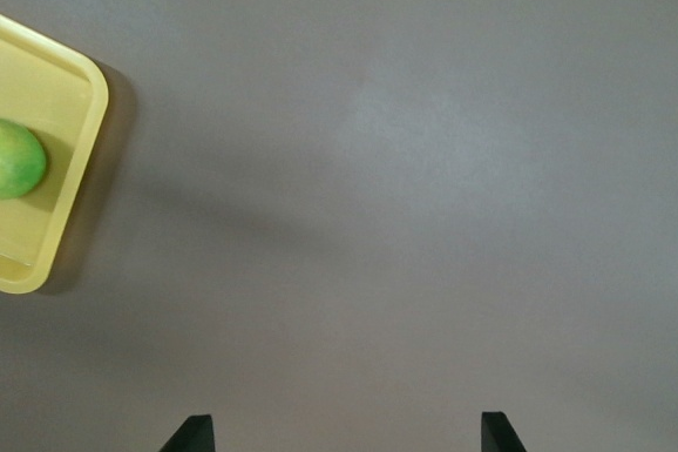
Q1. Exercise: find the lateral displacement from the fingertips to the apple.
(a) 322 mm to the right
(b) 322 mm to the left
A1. b

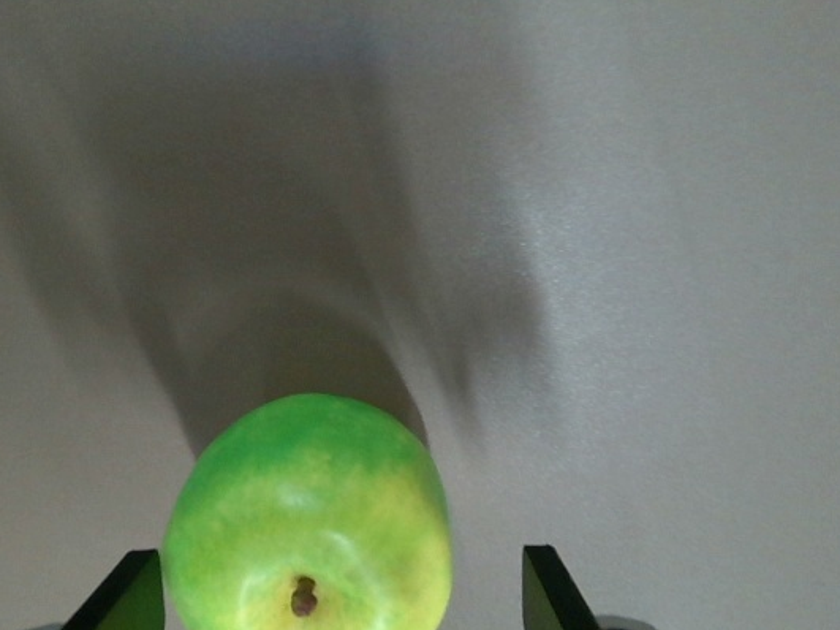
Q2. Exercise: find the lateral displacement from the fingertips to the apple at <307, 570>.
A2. 7 mm to the left

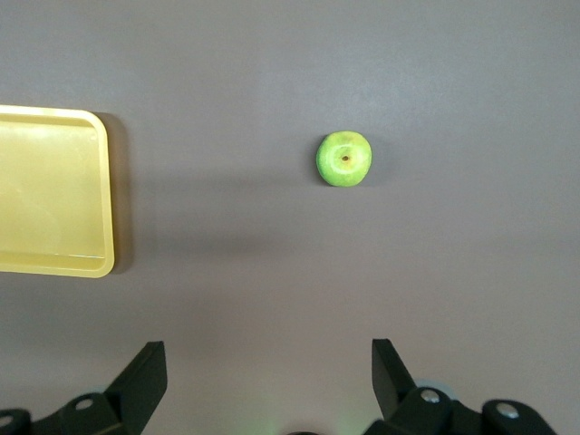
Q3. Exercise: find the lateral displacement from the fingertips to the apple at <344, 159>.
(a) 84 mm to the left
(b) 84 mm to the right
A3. b

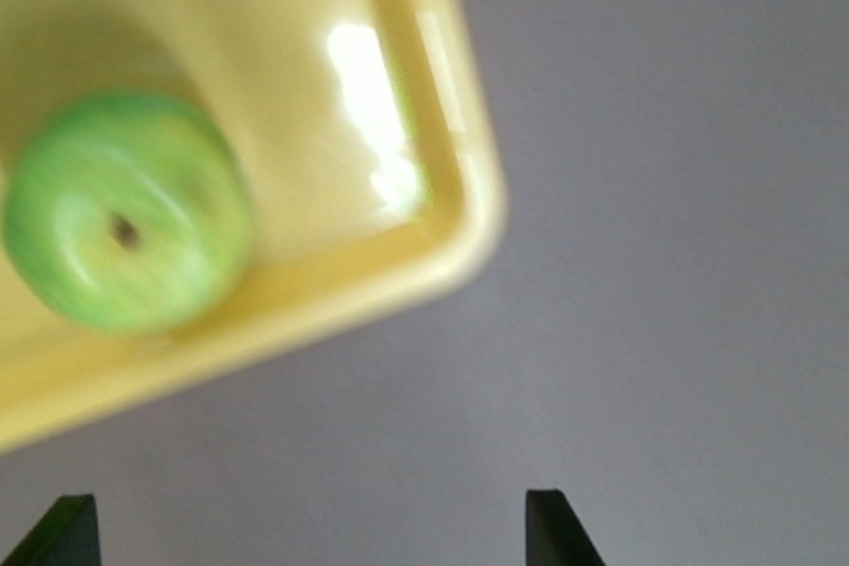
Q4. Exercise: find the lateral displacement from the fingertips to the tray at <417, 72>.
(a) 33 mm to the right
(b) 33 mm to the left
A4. a

